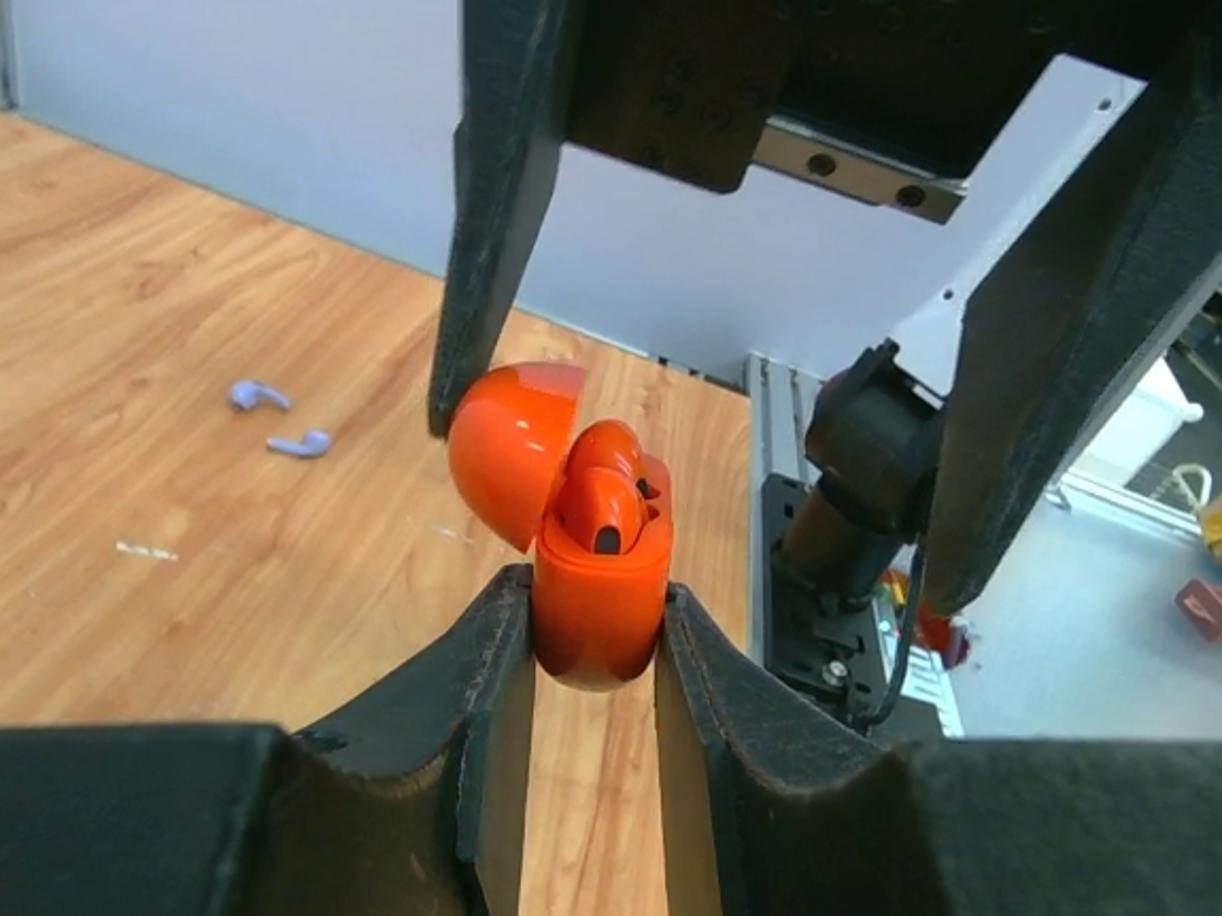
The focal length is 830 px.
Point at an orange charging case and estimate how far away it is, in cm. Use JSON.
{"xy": [591, 500], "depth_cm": 11.9}
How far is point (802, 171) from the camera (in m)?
0.172
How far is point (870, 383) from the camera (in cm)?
43.5
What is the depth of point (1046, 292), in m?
0.137
